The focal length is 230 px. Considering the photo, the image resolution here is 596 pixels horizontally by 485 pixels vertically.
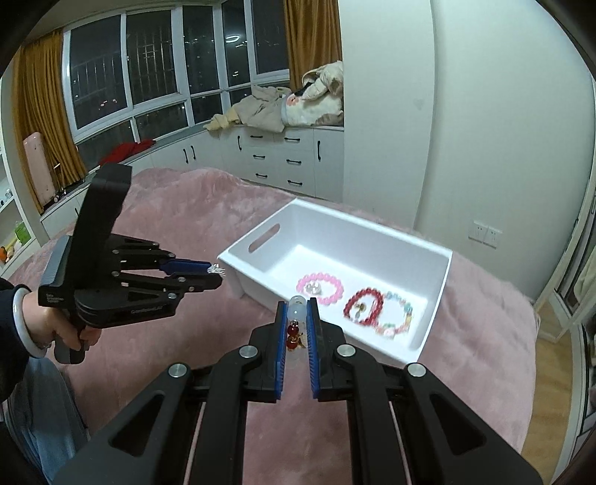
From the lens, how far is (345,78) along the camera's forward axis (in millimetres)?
745

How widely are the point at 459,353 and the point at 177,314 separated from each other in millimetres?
464

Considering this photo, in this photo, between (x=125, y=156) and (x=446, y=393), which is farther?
(x=125, y=156)

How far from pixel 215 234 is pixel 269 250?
177mm

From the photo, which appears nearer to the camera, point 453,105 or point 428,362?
point 428,362

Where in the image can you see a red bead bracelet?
(363,306)

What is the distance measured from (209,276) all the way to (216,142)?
6.823 ft

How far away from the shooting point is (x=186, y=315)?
355 millimetres

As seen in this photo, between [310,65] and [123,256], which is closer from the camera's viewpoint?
[123,256]

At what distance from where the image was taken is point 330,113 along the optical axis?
1174mm

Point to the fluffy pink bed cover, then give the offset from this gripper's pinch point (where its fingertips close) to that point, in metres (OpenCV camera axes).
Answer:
[168,209], offset (-0.390, -0.152, 0.477)

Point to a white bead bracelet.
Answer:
(296,304)

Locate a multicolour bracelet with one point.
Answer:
[401,316]

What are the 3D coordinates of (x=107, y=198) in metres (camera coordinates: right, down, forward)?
(-0.111, -0.029, 0.097)

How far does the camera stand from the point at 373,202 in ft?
3.408

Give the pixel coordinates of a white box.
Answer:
[431, 299]

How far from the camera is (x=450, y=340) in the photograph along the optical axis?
267 millimetres

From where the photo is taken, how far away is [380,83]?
67.9 centimetres

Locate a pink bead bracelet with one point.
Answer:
[319, 288]

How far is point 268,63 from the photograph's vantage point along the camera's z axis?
1721 millimetres

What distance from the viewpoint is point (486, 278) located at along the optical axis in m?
0.339

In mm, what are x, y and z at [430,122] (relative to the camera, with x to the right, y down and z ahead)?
(503, -477, 663)

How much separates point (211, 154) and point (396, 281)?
2055mm
